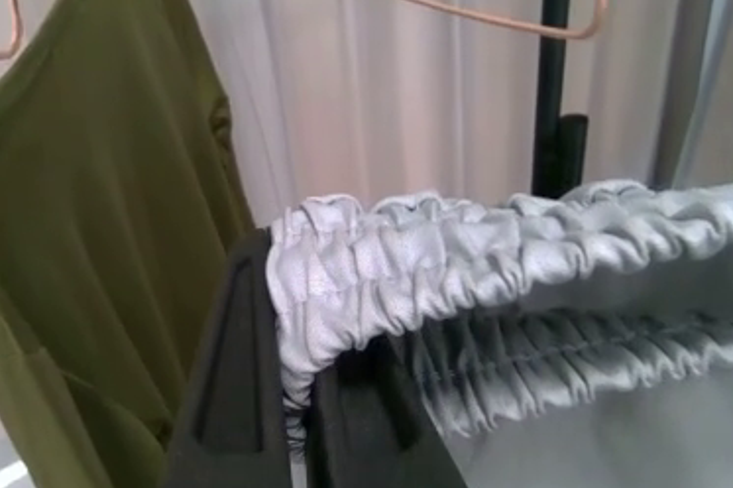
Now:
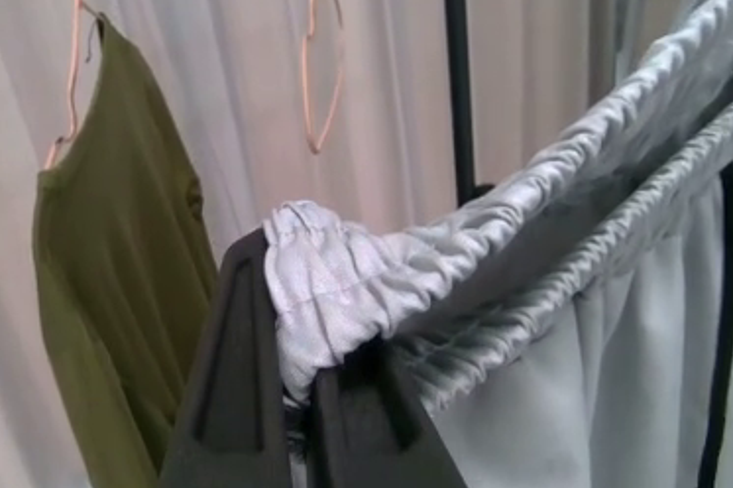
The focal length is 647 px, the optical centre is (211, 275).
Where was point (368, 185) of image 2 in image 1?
[413, 106]
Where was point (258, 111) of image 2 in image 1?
[293, 15]
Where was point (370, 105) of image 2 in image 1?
[423, 12]
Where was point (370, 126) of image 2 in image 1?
[421, 37]
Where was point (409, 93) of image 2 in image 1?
out of view
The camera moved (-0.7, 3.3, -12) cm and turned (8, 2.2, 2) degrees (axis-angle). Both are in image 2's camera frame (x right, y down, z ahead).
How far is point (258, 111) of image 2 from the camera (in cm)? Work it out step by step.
Same point in image 1: (293, 15)
Lens distortion: small
Corrected for the turn = (293, 15) rotated by (-8, -2.2, -2) degrees = (258, 114)
Parallax in y = 114 - 111 = 3 px, too small to triangulate
Depth by eye: about 131.9 cm
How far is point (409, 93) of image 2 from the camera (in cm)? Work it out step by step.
Same point in image 1: out of view, so can't triangulate
Depth by eye: about 148.4 cm
